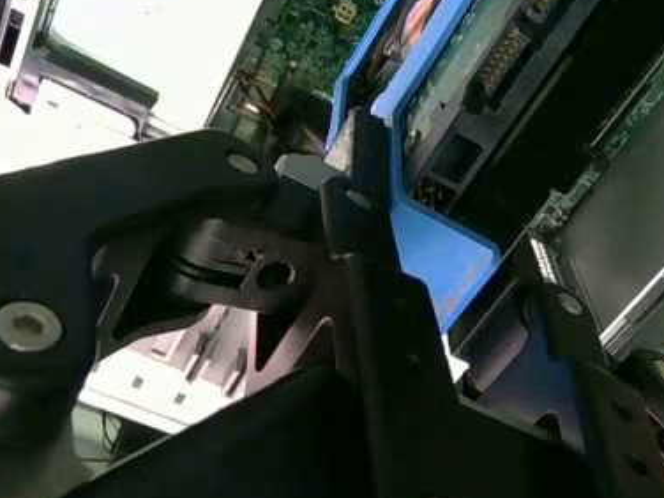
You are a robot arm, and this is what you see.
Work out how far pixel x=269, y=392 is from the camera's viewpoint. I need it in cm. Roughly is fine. 8 centimeters
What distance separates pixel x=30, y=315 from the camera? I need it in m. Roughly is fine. 0.07 meters
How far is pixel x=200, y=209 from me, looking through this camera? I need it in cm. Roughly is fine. 10 centimeters
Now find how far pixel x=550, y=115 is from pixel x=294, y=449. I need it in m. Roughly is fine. 0.08 meters
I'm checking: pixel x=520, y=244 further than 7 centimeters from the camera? yes
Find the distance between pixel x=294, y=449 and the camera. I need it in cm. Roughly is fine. 7 centimeters
